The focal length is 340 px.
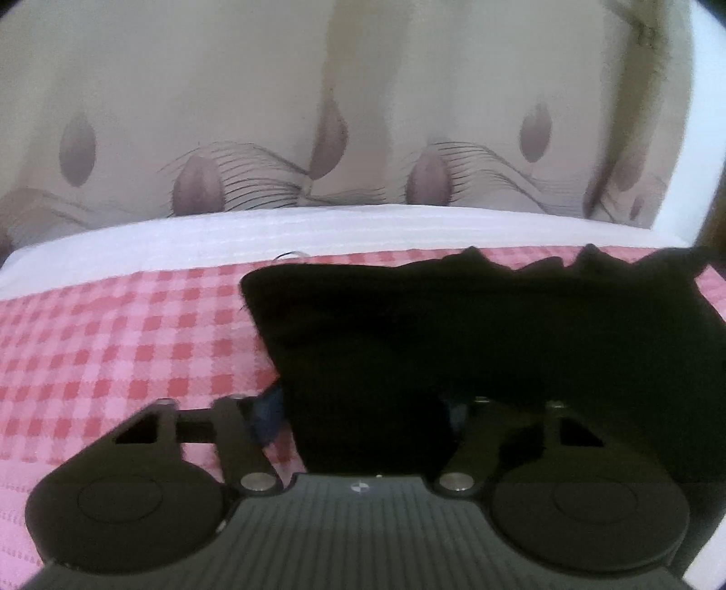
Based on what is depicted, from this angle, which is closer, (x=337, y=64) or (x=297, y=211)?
(x=337, y=64)

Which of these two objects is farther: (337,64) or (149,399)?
(337,64)

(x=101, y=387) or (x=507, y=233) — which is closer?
(x=101, y=387)

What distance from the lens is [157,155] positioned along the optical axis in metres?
0.264

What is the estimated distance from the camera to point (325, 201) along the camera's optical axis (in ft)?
1.074

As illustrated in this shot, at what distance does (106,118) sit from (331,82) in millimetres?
221

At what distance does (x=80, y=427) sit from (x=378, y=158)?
0.330 metres

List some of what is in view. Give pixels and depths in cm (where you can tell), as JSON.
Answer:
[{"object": "leaf-patterned curtain", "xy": [204, 113], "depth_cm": 25.2}, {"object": "white strip", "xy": [318, 226], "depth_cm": 30.4}, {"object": "black garment", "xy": [453, 326]}, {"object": "pink checked bedcover", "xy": [114, 340], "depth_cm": 18.1}]

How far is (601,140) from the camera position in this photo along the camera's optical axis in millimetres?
348

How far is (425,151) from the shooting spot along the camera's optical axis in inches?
12.77

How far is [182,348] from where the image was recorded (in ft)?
0.610

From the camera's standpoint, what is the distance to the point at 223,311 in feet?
0.701

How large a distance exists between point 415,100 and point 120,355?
327 millimetres

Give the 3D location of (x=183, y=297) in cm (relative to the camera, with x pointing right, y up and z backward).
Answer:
(-12.6, 0.5, -22.0)

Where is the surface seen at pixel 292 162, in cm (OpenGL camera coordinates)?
(-6.4, 13.7, -30.5)

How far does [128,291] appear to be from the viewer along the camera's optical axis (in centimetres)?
21.8

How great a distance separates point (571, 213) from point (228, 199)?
0.465m

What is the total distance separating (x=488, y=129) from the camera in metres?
0.322
